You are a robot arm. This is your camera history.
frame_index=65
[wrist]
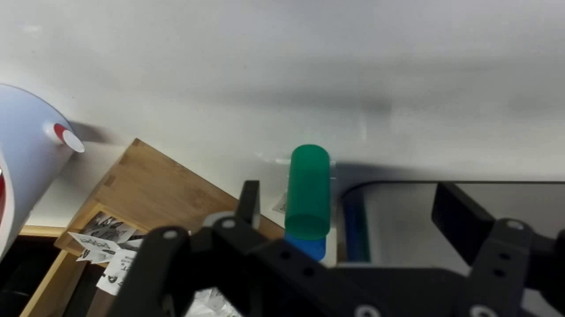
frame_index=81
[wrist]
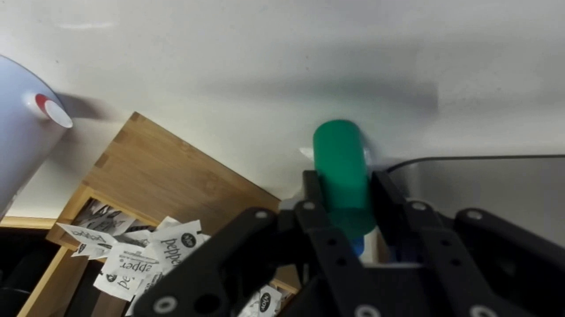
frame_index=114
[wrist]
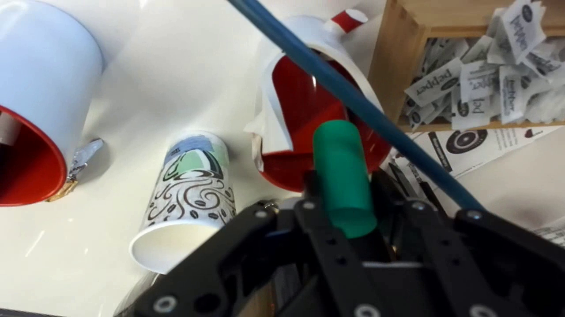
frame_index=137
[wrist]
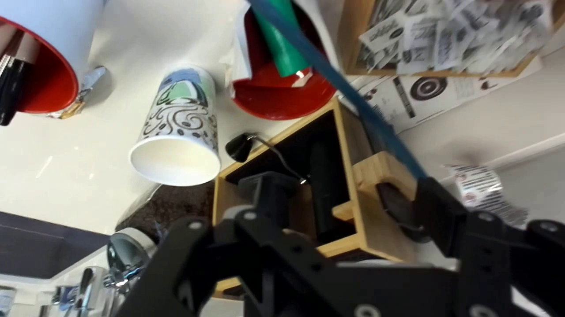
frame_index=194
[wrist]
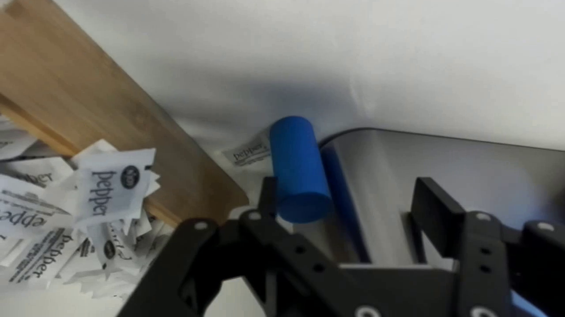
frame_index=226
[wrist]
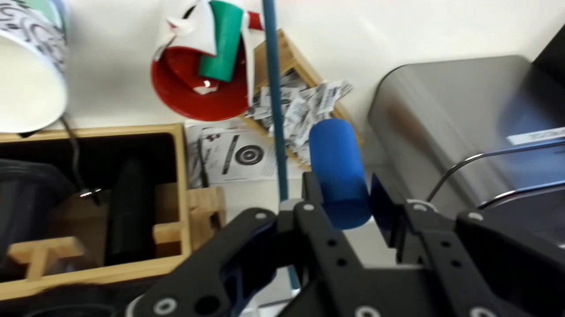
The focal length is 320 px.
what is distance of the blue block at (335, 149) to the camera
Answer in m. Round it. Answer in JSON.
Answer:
{"value_m": 0.18}
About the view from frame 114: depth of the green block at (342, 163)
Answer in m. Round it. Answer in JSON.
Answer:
{"value_m": 0.17}
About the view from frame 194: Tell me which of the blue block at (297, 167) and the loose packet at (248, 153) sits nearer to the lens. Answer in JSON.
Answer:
{"value": "blue block"}
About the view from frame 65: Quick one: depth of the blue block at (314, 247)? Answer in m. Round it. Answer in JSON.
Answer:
{"value_m": 0.22}
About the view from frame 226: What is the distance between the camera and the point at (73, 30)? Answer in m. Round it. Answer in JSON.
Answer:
{"value_m": 0.30}
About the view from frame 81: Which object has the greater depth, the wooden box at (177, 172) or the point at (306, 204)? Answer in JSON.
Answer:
{"value": "wooden box at (177, 172)"}
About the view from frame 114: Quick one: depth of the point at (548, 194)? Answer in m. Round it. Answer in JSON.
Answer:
{"value_m": 0.35}
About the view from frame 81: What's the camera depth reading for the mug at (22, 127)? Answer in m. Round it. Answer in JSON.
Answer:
{"value_m": 0.18}
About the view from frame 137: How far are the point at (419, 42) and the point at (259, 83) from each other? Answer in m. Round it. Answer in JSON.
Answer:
{"value_m": 0.14}
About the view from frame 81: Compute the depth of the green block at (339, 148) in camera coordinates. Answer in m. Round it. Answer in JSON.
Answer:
{"value_m": 0.17}
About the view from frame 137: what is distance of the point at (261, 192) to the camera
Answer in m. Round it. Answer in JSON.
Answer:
{"value_m": 0.50}
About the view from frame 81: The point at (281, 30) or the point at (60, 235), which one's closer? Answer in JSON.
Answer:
{"value": "point at (281, 30)"}
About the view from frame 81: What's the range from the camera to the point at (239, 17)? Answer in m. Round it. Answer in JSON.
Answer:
{"value_m": 0.15}
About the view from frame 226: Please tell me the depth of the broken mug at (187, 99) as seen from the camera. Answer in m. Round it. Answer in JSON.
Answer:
{"value_m": 0.28}
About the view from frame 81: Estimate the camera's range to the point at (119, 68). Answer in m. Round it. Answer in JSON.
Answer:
{"value_m": 0.18}
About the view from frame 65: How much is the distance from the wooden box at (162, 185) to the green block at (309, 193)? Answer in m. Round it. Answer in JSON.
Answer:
{"value_m": 0.11}
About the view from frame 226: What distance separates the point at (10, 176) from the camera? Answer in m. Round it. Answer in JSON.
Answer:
{"value_m": 0.36}
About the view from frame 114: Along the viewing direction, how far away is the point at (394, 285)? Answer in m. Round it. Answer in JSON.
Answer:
{"value_m": 0.09}
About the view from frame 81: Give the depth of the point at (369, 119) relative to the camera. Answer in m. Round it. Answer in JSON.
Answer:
{"value_m": 0.19}
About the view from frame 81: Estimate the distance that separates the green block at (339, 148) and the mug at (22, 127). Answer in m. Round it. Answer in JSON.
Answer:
{"value_m": 0.18}
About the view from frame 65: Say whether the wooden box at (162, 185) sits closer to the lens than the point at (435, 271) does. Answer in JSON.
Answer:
{"value": false}
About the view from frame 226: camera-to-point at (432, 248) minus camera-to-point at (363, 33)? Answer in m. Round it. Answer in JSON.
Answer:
{"value_m": -0.28}
